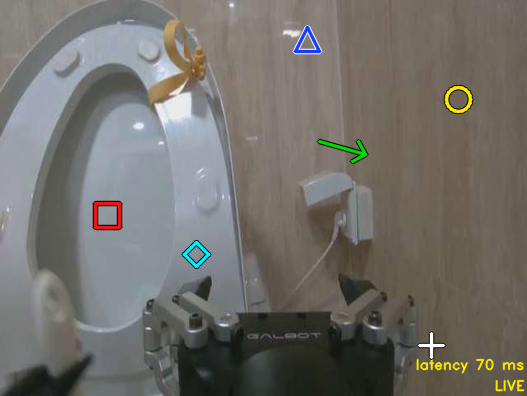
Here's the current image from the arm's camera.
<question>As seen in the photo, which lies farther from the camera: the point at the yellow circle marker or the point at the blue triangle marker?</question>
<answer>My answer is the point at the blue triangle marker.</answer>
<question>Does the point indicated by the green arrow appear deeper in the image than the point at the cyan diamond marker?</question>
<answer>Yes.</answer>
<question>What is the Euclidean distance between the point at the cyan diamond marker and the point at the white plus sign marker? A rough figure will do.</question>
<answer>Just about 38cm.</answer>
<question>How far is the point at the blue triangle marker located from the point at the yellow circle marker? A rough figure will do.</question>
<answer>Somewhere around 41cm.</answer>
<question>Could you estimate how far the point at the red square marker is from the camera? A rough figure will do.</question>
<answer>The depth is 43cm.</answer>
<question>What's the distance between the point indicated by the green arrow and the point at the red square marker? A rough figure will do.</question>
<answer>It comes to 52cm.</answer>
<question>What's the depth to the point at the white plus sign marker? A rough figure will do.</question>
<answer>42cm from the camera.</answer>
